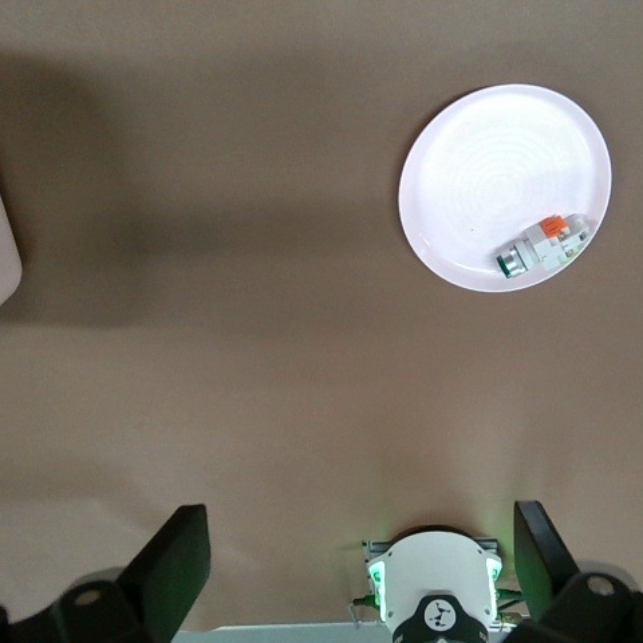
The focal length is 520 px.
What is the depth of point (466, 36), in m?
0.403
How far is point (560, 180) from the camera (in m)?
0.458
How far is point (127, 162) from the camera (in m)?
0.451
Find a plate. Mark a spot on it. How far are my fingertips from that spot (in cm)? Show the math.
Where the fingertips would meet: pixel (361, 512), depth ~ 16.4 cm
Plate: pixel (513, 157), depth ~ 44.7 cm
Forward = object depth - fingertip depth = 44.7 - 16.4 = 28.3 cm
Right of the fingertips ~ 11.3 cm
Down from the fingertips ~ -20.4 cm
Straight-line distance = sqrt(forward**2 + right**2 + down**2) = sqrt(28.3**2 + 11.3**2 + (-20.4)**2) = 36.7 cm
